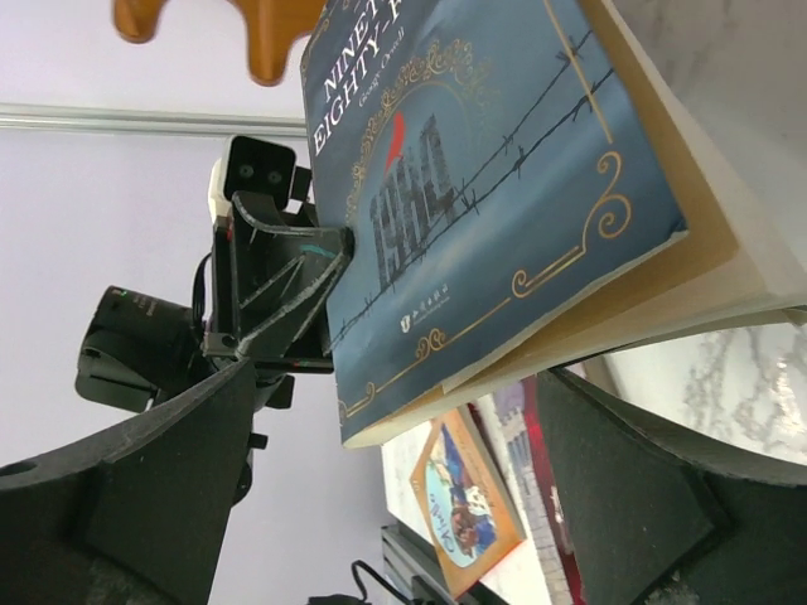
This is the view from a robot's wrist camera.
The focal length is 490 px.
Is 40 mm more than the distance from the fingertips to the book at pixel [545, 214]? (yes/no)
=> no
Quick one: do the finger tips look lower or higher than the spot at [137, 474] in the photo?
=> higher
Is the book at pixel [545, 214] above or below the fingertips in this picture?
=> above
